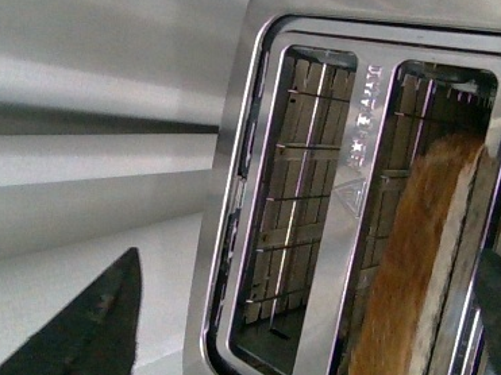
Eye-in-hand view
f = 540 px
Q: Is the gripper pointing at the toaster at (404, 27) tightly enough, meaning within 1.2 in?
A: No
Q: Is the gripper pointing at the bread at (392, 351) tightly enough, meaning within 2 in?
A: No
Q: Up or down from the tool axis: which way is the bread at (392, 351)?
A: down
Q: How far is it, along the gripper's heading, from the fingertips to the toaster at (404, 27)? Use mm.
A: 109
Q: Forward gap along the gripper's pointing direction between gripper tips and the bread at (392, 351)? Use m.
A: 0.051
